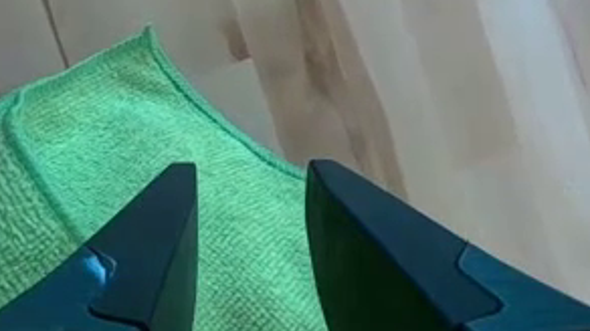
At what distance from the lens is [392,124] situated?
1.172 feet

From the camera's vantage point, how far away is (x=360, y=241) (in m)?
0.085

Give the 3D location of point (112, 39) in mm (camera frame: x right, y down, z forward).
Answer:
(-87, -60, 301)

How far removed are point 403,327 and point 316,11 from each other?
27.9cm

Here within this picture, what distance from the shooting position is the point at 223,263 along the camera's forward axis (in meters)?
0.192

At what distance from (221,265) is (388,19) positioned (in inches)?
8.06

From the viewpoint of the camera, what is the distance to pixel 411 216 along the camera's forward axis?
8.8 centimetres

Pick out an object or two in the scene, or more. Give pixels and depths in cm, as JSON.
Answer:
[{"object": "green towel", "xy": [67, 221], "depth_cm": 16.9}]

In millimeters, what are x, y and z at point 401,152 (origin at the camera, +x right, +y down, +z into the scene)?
(54, -8, 360)

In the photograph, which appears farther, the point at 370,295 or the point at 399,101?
the point at 399,101

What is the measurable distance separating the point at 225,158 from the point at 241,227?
0.037 metres

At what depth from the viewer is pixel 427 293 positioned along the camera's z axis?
70 millimetres

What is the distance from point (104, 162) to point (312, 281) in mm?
76

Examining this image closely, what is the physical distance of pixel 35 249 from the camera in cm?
16.5

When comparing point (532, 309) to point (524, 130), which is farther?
point (524, 130)

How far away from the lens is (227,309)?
0.187 metres

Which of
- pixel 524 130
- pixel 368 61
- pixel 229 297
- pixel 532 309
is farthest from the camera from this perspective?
pixel 524 130

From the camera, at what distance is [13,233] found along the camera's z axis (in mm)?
165
